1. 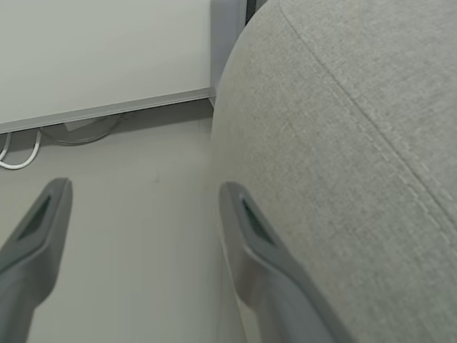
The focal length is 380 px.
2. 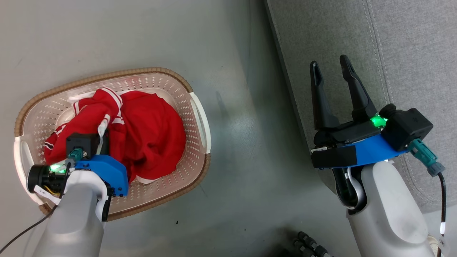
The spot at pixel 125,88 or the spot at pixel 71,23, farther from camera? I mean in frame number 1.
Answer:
spot at pixel 125,88
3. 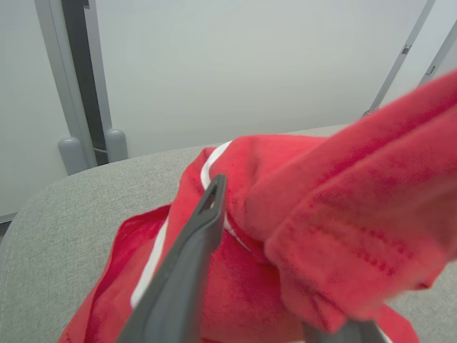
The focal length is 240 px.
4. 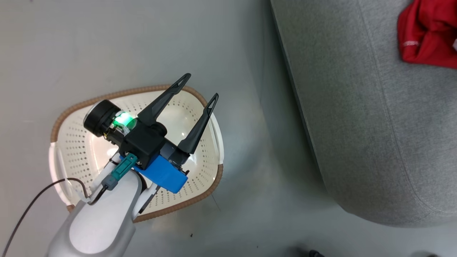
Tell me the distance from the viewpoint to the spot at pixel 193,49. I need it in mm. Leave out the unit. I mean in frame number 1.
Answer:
579
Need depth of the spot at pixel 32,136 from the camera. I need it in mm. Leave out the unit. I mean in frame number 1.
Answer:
651
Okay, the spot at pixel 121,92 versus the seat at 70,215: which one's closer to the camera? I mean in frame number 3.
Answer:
seat at 70,215
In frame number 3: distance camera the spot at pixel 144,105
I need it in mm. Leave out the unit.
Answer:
524
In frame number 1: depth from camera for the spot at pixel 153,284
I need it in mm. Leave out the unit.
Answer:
470
